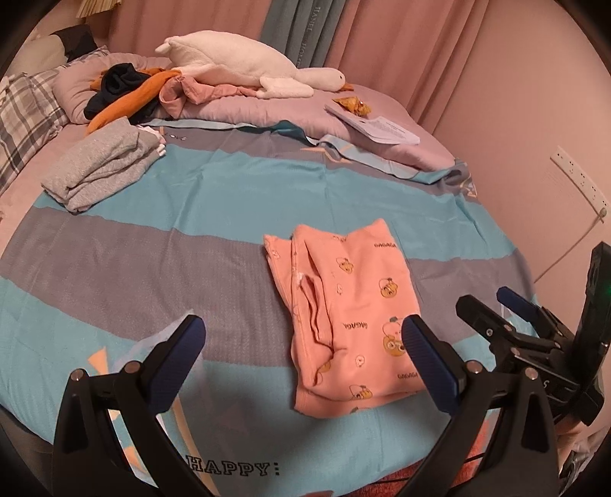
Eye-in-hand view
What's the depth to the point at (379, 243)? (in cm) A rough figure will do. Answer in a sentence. The point at (379, 243) appears at a camera distance of 31 cm.
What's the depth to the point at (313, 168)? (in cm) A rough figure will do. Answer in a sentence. The point at (313, 168) appears at a camera distance of 47 cm.
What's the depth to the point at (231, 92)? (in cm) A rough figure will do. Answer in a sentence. The point at (231, 92) appears at a camera distance of 57 cm.
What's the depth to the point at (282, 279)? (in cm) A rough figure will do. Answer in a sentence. The point at (282, 279) appears at a camera distance of 27 cm.
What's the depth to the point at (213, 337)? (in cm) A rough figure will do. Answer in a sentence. The point at (213, 337) appears at a camera distance of 22 cm.
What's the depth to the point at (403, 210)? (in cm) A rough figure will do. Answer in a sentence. The point at (403, 210) appears at a camera distance of 48 cm.
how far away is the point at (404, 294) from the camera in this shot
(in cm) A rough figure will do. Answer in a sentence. In this image, the depth of the point at (404, 294) is roughly 28 cm.
